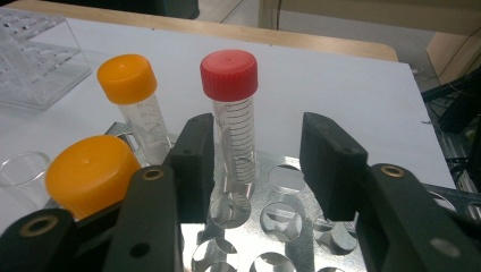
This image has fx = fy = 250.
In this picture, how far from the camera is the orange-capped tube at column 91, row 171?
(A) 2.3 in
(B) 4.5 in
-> A
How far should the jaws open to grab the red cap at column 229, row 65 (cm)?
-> 2.0 cm
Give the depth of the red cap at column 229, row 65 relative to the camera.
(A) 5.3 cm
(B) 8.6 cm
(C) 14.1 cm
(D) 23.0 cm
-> B
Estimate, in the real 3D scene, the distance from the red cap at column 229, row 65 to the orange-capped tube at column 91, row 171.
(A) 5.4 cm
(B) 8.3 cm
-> A
